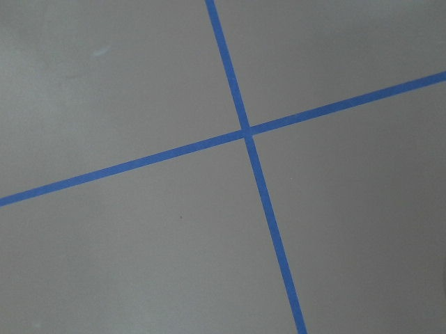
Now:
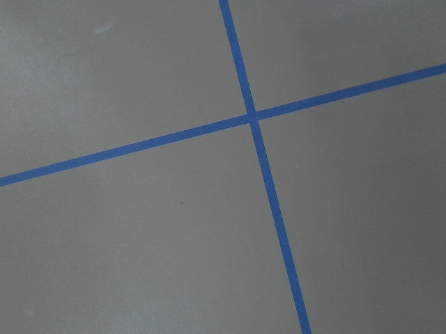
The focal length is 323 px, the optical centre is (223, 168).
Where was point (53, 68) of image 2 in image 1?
[55, 90]
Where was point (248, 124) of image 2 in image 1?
[242, 139]
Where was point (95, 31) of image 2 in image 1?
[93, 54]
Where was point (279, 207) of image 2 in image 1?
[274, 218]
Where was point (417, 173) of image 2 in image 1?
[408, 183]
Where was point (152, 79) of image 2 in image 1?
[149, 98]
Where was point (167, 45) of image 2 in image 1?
[163, 65]
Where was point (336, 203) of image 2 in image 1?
[330, 214]
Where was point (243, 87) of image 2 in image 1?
[237, 103]
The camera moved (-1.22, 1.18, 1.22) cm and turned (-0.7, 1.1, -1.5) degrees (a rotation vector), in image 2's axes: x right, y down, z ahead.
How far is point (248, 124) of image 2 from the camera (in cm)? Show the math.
In image 1: (242, 139)
Lens distortion: small
With the camera's turn undone = (242, 139) rotated by (0.7, -1.1, 1.5) degrees = (237, 135)
Shift in x = 237 − 248 = -11 px
Pixels from centre = 237 − 223 = 14 px
Depth = (focal length × move right − pixels from centre × move ahead) ÷ shift = (323 × (-1.22) − 14 × 1.22) ÷ (-11) = (-394.06 − 17.08) ÷ (-11) = -411.14 ÷ (-11) = 37.4 cm
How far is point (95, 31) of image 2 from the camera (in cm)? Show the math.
In image 1: (93, 54)
Lens distortion: small
With the camera's turn undone = (93, 54) rotated by (0.7, -1.1, 1.5) degrees = (88, 45)
Shift in y = 45 − 31 = 14 px
Pixels from centre = 45 − 168 = -123 px
Depth = (focal length × move down − pixels from centre × move ahead) ÷ shift = (323 × 1.18 − (-123) × 1.22) ÷ 14 = (381.14 − (-150.06)) ÷ 14 = 531.2 ÷ 14 = 37.9 cm
